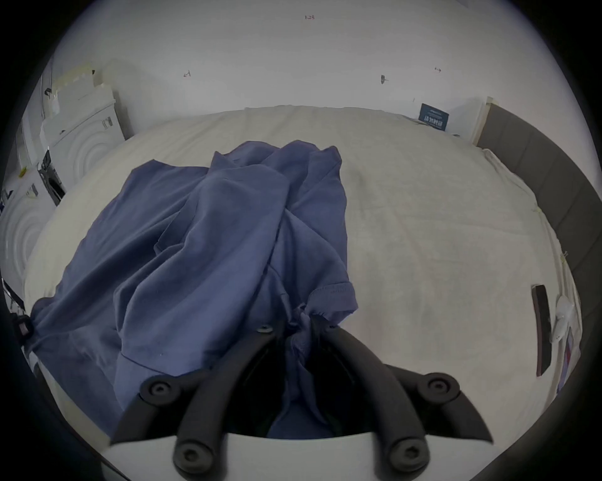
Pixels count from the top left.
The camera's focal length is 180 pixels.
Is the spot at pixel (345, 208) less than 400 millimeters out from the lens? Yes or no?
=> Yes
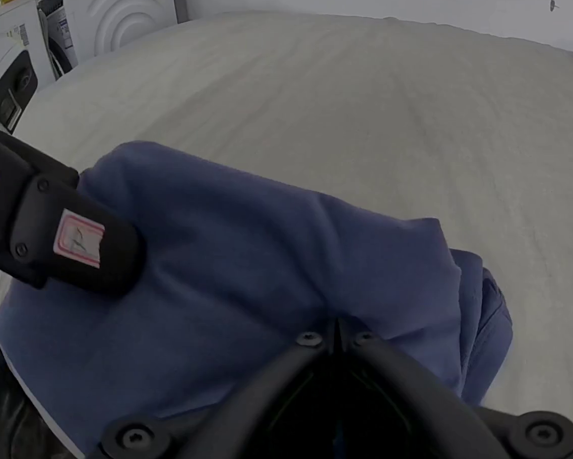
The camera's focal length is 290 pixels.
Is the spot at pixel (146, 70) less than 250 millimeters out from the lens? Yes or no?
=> No
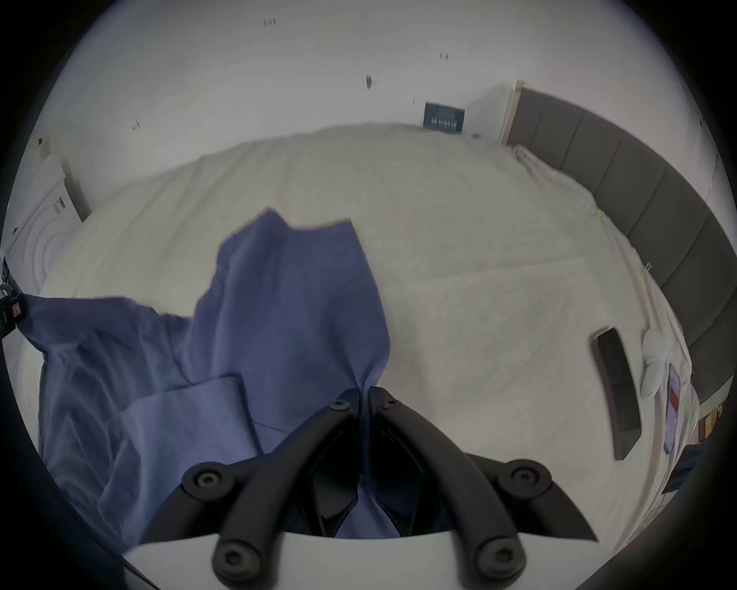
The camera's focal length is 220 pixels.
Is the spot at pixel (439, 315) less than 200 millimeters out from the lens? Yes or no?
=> Yes
